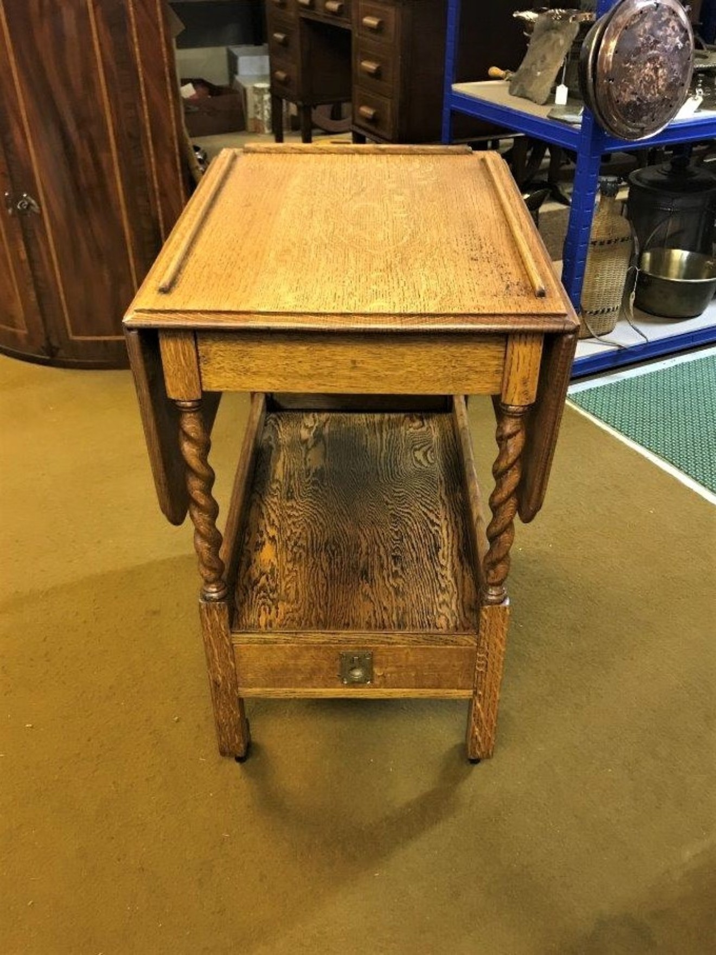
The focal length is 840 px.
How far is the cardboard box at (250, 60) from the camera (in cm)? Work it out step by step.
Opposite edges: (227, 62), (269, 62)
Real size ~ 22.4 cm
Size in pixels = 269 - 227 = 42 px
Depth = focal length * real size / size in pixels = 840 * 22.4 / 42 = 448.0 cm
